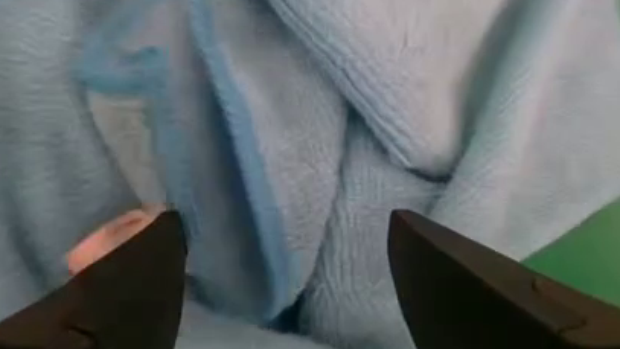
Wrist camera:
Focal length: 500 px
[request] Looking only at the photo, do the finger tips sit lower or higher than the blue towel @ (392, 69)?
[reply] lower
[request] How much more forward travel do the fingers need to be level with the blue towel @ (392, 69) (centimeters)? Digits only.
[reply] 3.3
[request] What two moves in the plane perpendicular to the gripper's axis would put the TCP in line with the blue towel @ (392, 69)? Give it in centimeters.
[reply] right 3.0, up 3.3
